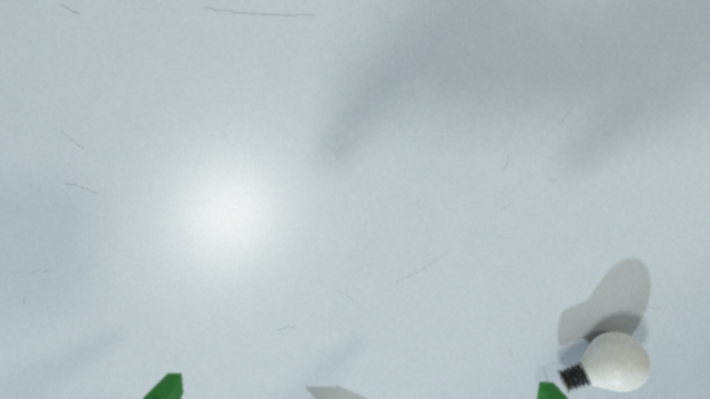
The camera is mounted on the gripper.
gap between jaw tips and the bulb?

The bulb sits 14.8cm from the gripper's fingertips.

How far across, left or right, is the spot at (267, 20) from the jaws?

To line the gripper up with the spot at (267, 20), it needs to move 4.0cm left.

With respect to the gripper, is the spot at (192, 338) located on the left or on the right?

The side of the gripper that the spot at (192, 338) is on is the left.

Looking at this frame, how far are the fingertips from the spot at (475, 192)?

The distance separating the spot at (475, 192) from the fingertips is 12.0cm.

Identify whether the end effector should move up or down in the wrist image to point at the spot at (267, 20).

In the wrist camera image, pointing straight at the spot at (267, 20) requires the gripper to move up.

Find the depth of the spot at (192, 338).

The spot at (192, 338) has a depth from the camera of 25.9cm.

